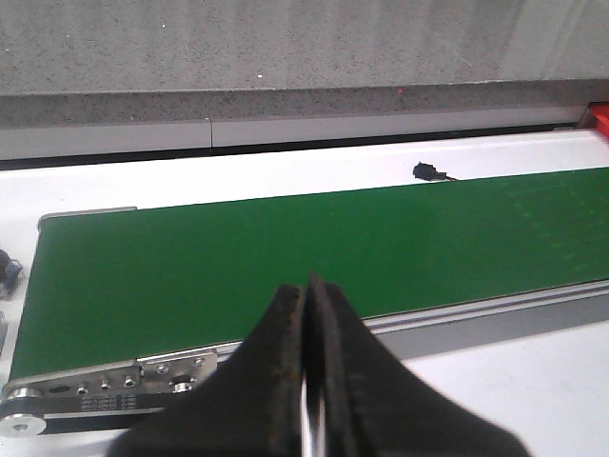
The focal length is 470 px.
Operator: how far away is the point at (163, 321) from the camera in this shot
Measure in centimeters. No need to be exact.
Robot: Roughly 34 cm.
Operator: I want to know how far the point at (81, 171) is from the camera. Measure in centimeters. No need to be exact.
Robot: Roughly 55 cm.
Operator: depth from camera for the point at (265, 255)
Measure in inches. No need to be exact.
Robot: It's roughly 15 in from the lens.
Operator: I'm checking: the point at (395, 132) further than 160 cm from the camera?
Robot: nope
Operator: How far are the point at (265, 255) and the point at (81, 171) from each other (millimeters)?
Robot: Around 294 mm, point to point.
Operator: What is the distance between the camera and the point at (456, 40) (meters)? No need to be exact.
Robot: The depth is 0.73 m.
